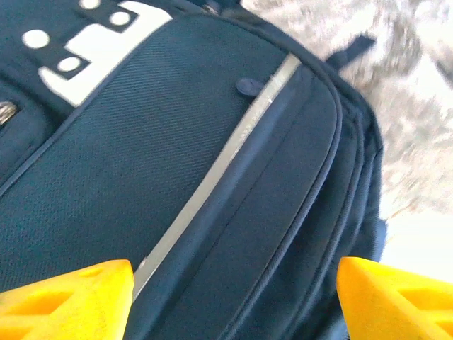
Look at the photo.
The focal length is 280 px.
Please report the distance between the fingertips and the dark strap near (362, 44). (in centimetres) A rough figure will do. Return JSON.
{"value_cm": 37}
